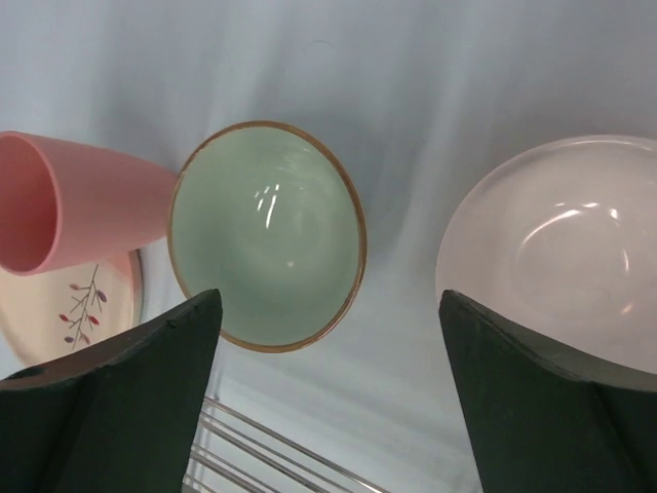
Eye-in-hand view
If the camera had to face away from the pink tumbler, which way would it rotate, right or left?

right

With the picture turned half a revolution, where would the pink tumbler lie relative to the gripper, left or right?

right

